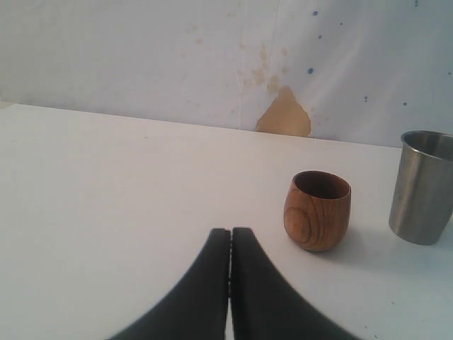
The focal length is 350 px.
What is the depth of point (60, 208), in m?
0.386
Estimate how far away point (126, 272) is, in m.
0.306
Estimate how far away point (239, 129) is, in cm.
63.5
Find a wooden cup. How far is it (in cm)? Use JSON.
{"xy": [318, 210], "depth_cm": 30.6}
